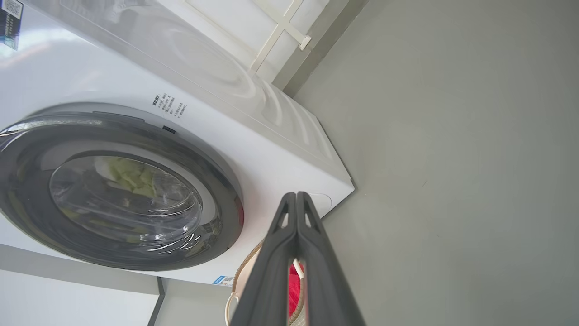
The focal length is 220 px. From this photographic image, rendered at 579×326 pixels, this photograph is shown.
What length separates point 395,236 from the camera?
0.440 metres

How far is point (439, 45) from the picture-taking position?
1.785ft

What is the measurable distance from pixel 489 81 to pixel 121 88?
0.648 m

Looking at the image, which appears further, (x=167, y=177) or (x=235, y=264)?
(x=235, y=264)

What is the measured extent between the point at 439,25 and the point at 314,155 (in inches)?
19.48

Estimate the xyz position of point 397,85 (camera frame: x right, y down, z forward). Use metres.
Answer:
(0.305, -0.219, 0.609)

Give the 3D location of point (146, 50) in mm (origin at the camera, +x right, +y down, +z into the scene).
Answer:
(-229, -185, 349)

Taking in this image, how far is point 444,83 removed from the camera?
49.0 cm

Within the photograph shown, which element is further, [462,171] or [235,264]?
[235,264]

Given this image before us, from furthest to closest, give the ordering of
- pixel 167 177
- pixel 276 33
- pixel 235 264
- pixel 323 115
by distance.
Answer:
pixel 276 33, pixel 323 115, pixel 235 264, pixel 167 177

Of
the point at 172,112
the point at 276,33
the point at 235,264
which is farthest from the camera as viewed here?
the point at 276,33

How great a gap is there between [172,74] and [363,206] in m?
0.479

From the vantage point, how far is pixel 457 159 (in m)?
0.404

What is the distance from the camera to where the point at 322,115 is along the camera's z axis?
0.845 meters

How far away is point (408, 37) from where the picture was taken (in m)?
0.652

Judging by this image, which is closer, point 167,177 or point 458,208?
point 458,208

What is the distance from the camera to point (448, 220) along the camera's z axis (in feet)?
1.231

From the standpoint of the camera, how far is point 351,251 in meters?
0.507

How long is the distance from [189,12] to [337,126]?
0.837m

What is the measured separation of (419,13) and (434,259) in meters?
0.702

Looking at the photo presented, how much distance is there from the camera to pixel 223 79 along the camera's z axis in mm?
485

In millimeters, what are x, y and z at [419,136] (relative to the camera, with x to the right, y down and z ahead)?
(294, -62, 488)

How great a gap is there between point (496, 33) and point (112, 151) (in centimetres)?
76.9
